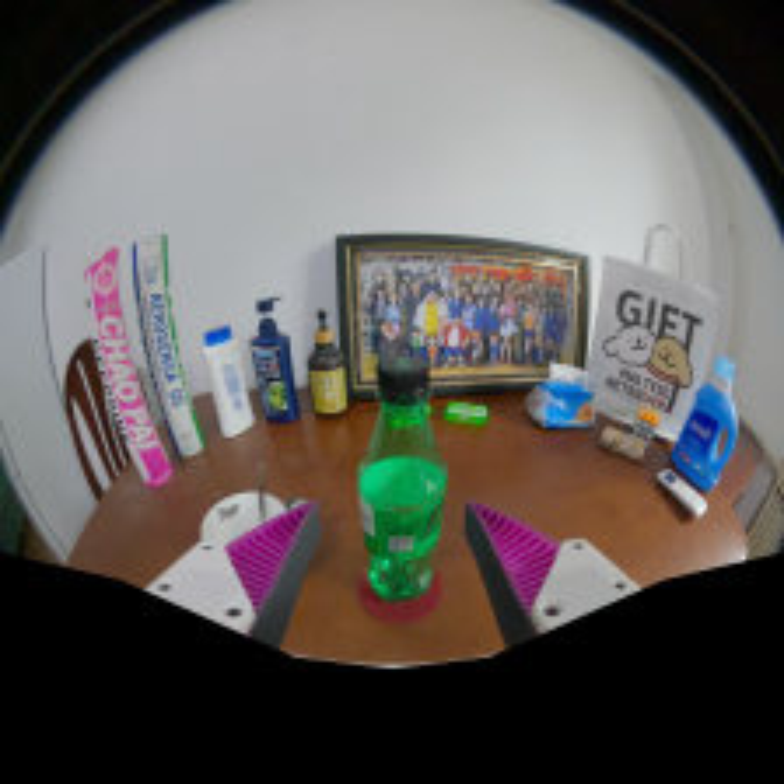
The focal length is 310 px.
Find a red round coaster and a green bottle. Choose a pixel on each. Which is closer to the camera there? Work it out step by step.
Red round coaster: pixel (407, 610), depth ≈ 25.2 cm
Green bottle: pixel (400, 474), depth ≈ 18.4 cm
Comparison: 18.4 < 25.2
Closer to the camera: green bottle
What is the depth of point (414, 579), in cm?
23.8
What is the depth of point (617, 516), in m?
0.326
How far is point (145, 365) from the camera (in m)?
0.687
